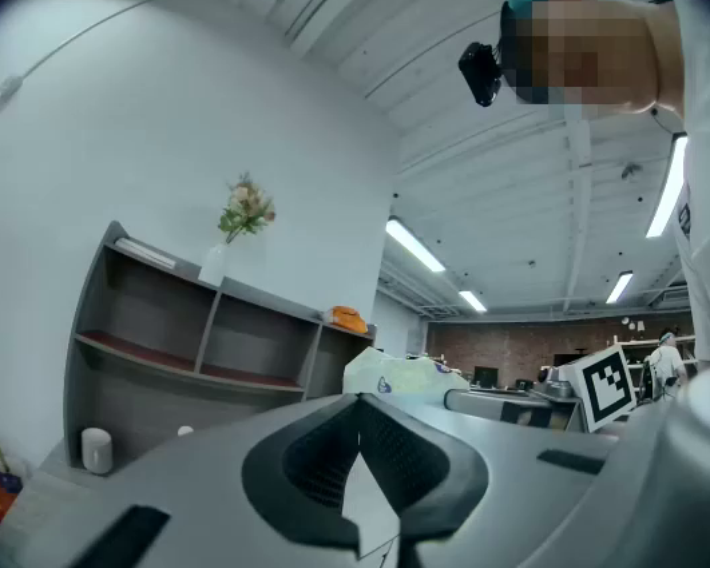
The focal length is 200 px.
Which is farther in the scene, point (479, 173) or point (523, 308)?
point (523, 308)

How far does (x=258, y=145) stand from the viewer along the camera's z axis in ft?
2.27

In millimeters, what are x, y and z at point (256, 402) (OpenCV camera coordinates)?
(-330, 391, 570)

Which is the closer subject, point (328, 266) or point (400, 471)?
point (400, 471)

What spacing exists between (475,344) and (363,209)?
4643mm

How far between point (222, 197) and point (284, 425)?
2.504 ft

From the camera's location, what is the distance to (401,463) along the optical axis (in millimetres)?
66

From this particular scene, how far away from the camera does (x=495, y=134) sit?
4.115 feet

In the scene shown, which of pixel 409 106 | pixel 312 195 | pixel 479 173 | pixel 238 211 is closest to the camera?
pixel 238 211

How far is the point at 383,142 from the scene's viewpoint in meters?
1.29

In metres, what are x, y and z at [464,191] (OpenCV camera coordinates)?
(1.166, -1.000, 1.897)

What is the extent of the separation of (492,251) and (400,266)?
1.54 m

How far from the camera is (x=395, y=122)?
1.44 meters

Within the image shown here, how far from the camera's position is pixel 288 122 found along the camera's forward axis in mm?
793

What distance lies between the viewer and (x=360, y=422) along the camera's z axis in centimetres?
9.8

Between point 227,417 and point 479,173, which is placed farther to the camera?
point 479,173

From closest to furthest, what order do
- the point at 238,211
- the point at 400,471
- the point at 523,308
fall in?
1. the point at 400,471
2. the point at 238,211
3. the point at 523,308

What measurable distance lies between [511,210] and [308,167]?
227.0 centimetres

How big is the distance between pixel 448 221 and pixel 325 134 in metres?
1.96

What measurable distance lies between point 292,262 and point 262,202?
0.27m

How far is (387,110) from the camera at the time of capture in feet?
4.44

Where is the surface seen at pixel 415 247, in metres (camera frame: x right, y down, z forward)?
(0.699, -0.424, 2.273)

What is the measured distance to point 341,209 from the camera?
93.9 cm
